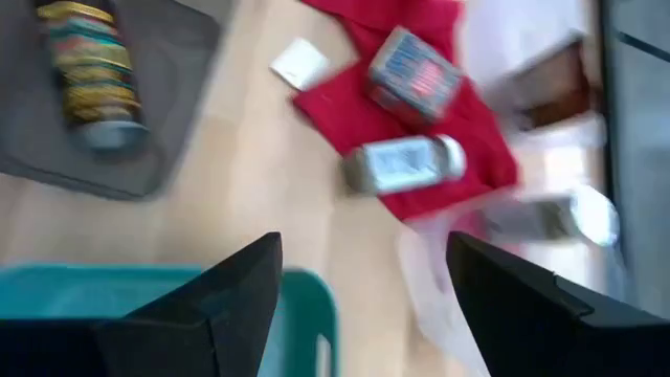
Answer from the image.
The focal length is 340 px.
Which horizontal and vertical shift centers the end effector on the small white tag @ <300, 63>? I need it in cm. A rough figure will do. Leave out the unit. Count right and down as positive. [-4, -5]
The teal tray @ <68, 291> sits on which side of the fingers, left or right? left
What advance is still needed to bring the fingertips level with the small white tag @ <300, 63>? I need it in cm. A rough figure will do. Leave out the unit. 26
How far forward of the tool tip is the red cloth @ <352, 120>, along the tool axis? I need it in cm. A rough figure will do. Leave out the unit. 25
